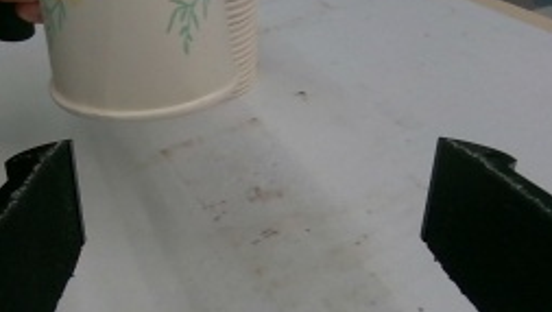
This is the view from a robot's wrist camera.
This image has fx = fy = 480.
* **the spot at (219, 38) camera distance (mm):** 165
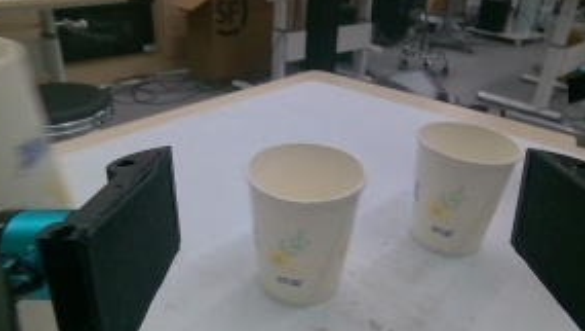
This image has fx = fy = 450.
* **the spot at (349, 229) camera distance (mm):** 256
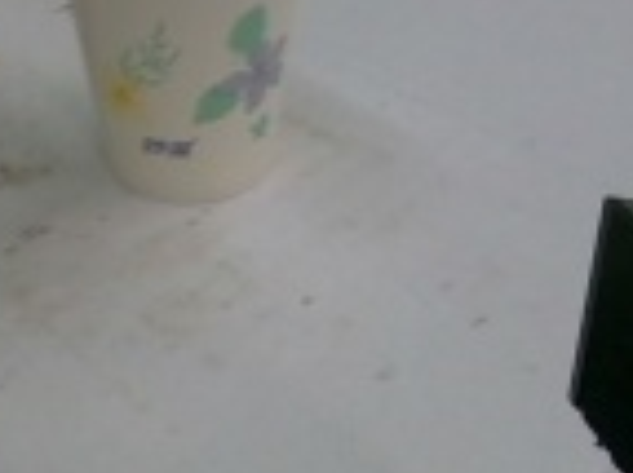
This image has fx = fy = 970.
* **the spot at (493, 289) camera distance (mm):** 266
